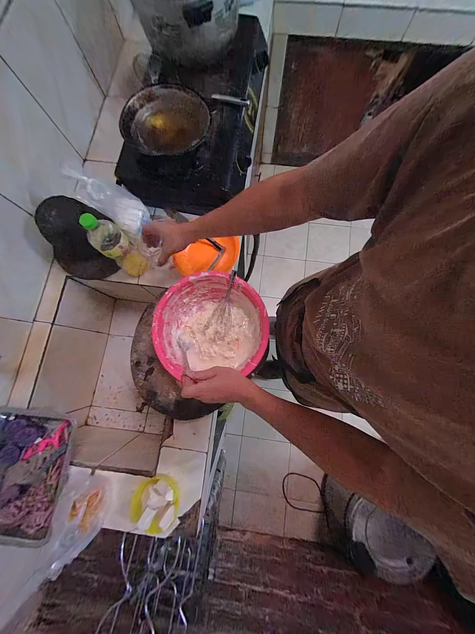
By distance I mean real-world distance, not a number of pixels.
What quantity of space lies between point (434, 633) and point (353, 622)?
287 millimetres

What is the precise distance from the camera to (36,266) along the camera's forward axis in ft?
2.232

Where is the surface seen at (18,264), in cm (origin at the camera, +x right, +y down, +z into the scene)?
(-66.0, -15.8, 64.7)

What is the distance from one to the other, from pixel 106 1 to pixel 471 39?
147.1 centimetres

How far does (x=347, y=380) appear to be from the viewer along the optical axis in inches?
11.96

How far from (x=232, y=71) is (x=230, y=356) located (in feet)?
3.071

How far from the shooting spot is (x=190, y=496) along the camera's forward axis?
56.9cm

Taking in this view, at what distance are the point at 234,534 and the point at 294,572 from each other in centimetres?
31.2

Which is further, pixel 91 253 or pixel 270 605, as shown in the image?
pixel 270 605

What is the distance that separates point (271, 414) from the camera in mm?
414

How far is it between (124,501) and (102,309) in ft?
2.119

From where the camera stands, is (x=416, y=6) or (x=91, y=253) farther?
(x=416, y=6)

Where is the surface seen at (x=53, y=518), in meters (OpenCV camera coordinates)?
(-0.465, 0.511, 0.543)

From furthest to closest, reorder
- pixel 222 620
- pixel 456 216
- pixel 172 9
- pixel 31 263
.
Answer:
pixel 222 620 → pixel 31 263 → pixel 172 9 → pixel 456 216

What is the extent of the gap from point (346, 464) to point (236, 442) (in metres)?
1.128

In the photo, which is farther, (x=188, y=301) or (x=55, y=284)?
(x=55, y=284)

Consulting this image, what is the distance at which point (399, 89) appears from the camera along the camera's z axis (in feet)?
3.597

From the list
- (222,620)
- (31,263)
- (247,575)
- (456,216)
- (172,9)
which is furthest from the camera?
(247,575)

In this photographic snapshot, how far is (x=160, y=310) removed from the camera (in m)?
0.507

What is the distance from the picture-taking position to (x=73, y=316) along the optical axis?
794 mm

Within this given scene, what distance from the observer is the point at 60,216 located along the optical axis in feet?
1.836

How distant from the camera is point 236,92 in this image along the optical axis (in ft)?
2.578

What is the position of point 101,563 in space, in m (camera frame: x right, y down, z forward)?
(-0.561, 1.017, 0.887)
